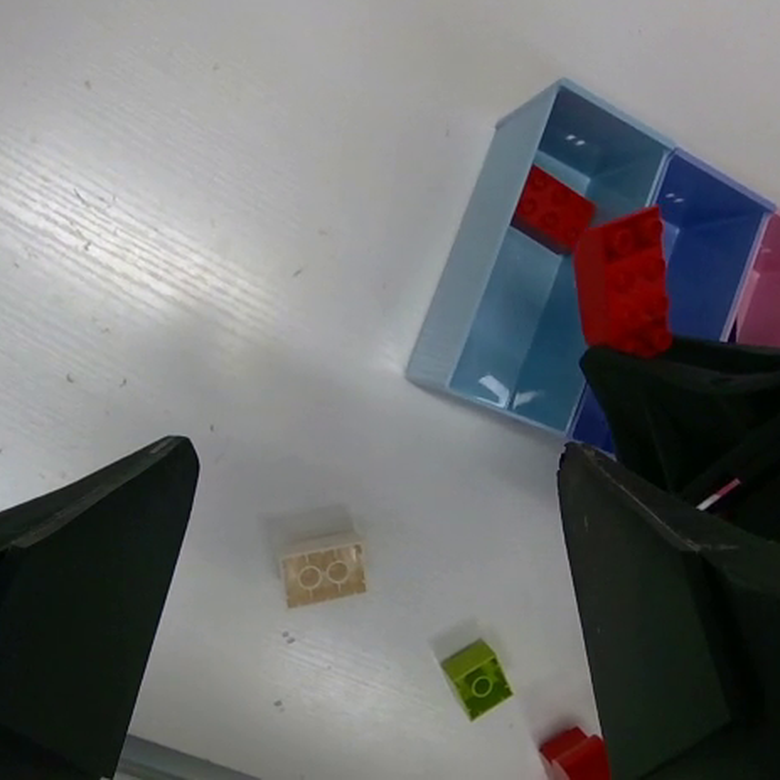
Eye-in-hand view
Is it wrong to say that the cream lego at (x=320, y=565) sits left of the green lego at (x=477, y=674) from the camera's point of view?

No

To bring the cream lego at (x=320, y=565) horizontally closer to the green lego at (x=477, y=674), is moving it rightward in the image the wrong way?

No

